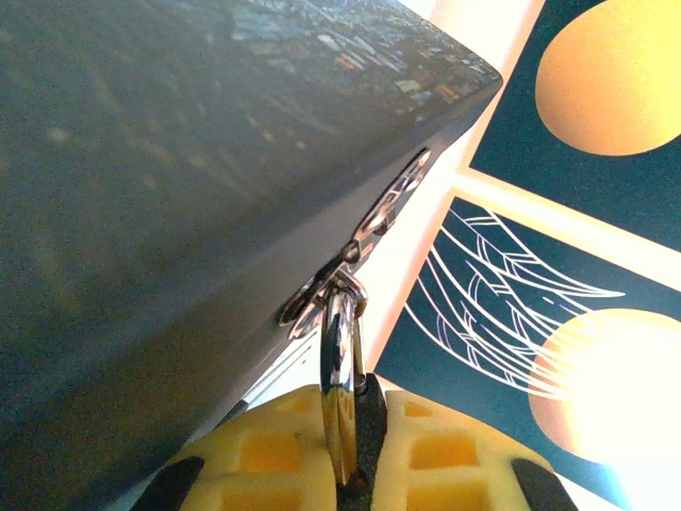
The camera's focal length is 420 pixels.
### how far away is the shackle seen at [338, 342] from the camera in this shot
roughly 7.4 cm

### Please tell me the depth of the point at [569, 349] as seen from the camera.
roughly 56.7 cm

### I'd like to know which is nearer the camera: the point at [586, 78] or the point at [536, 443].
the point at [586, 78]

### The point at [481, 228] farther than the point at [193, 447] by?
roughly 50.7 cm

### Report the depth value at the point at [601, 493].
roughly 59.4 cm

